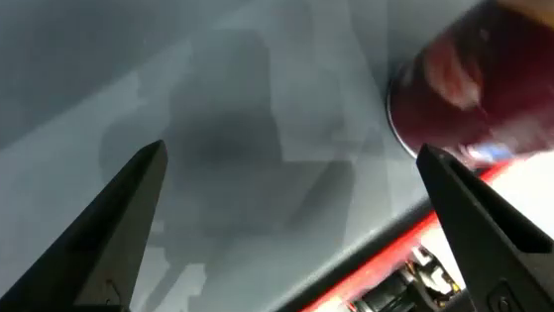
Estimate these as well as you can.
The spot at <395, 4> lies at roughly 18 centimeters from the camera.
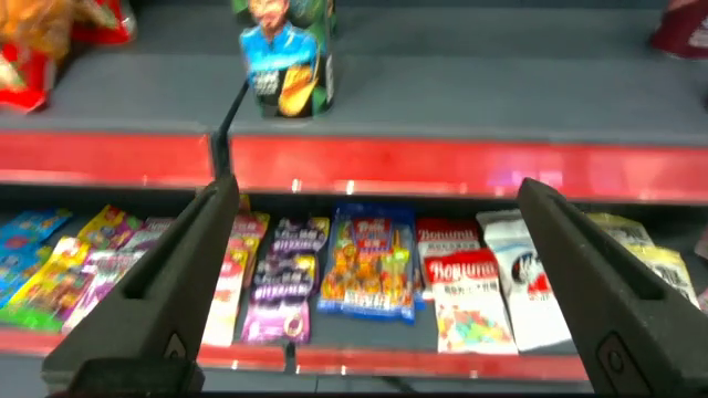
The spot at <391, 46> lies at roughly 39 centimeters from the camera.
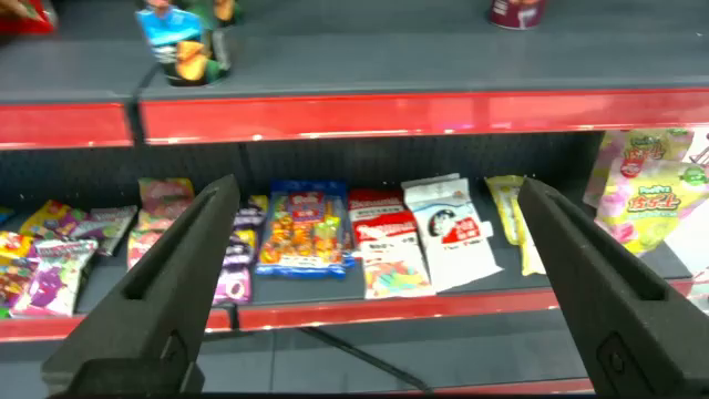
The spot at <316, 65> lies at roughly 38 centimeters from the camera.
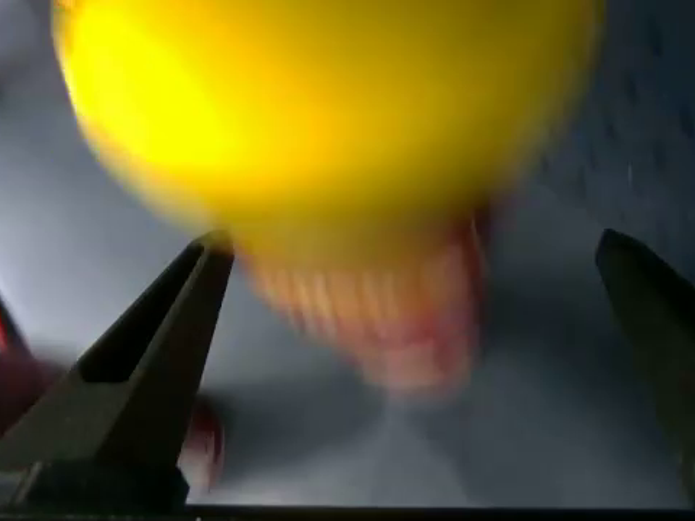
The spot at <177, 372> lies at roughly 9 centimeters from the camera.
